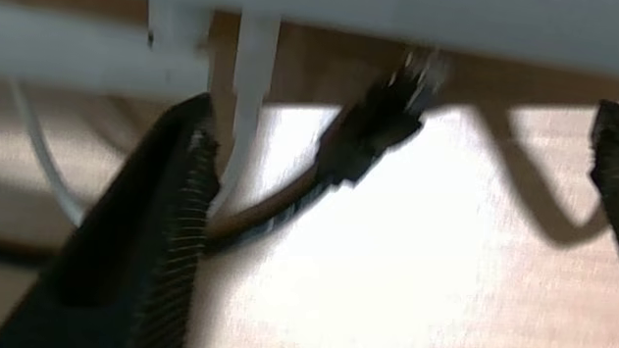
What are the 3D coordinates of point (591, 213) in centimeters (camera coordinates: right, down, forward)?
(7.5, 1.0, 16.6)

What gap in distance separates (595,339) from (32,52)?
0.163m

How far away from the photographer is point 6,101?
167 millimetres

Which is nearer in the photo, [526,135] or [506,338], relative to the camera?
[526,135]

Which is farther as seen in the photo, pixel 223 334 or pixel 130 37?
pixel 223 334

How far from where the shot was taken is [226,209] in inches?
6.80

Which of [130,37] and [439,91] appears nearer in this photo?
[130,37]

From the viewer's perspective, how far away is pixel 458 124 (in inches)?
6.29

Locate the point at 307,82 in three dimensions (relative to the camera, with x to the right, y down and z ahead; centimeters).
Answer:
(0.0, -2.3, 15.9)

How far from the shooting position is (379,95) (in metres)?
0.158

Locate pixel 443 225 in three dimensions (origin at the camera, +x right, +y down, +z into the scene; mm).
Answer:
(36, 14, 171)

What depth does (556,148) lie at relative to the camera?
16.0 cm

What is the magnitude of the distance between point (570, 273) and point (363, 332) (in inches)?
2.38

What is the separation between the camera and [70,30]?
132mm

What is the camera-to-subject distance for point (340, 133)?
162mm

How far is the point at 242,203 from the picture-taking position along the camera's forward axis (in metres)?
0.172

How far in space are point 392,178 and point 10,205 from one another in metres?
0.103

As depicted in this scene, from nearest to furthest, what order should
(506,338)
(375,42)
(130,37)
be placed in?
(130,37), (375,42), (506,338)

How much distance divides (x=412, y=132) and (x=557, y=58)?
0.046 metres

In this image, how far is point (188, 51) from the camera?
5.26 inches

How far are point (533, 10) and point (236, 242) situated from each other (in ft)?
0.326

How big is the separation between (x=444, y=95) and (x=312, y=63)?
34 mm

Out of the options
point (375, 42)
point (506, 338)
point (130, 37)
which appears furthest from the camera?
point (506, 338)
